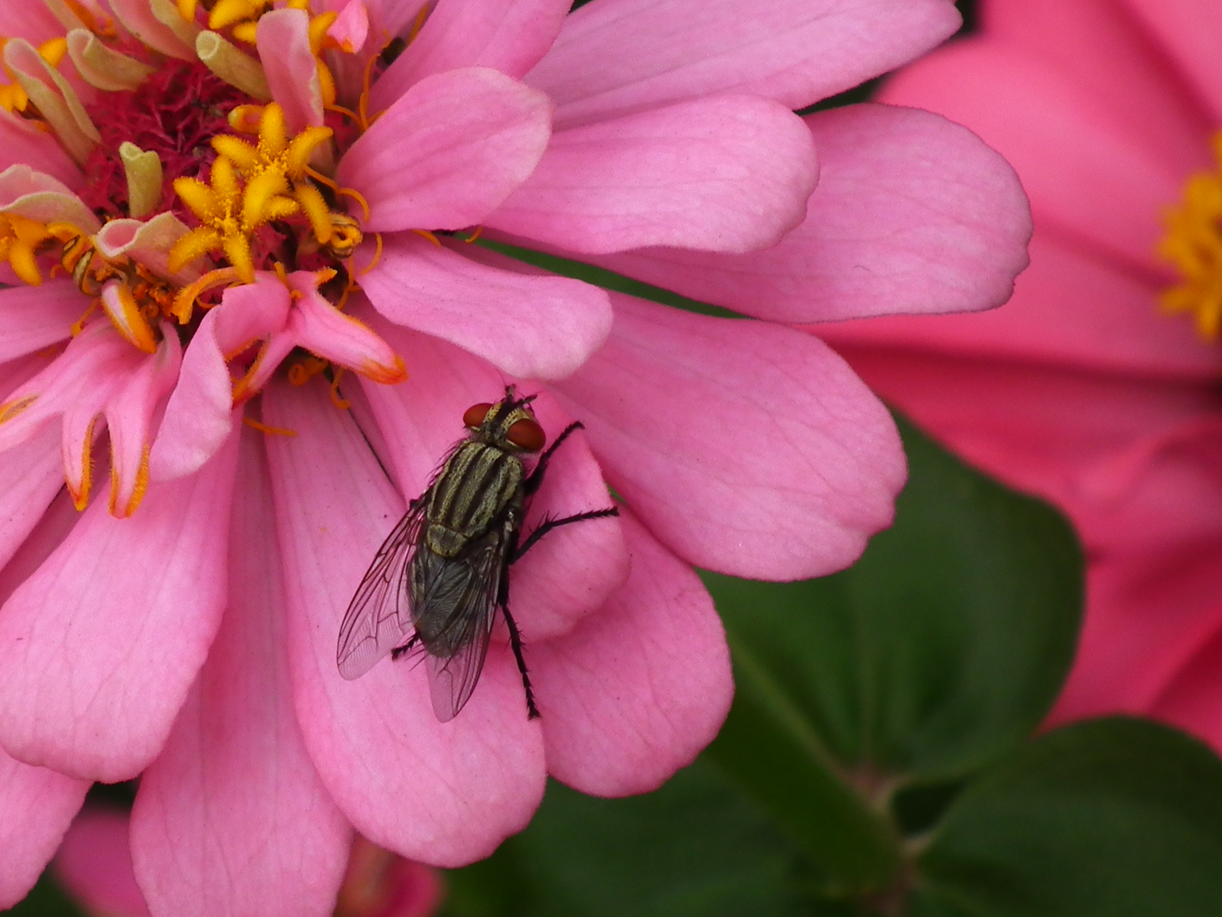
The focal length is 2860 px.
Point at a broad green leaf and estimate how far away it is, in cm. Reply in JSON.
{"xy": [925, 629], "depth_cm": 12.5}
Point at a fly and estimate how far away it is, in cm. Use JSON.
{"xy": [458, 560], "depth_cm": 9.8}
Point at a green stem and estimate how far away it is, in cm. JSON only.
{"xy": [802, 784], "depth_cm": 11.3}
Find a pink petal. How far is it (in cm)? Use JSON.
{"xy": [240, 780], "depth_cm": 9.9}
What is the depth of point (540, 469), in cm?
9.8
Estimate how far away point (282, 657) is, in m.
0.102
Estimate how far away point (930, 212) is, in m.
0.097
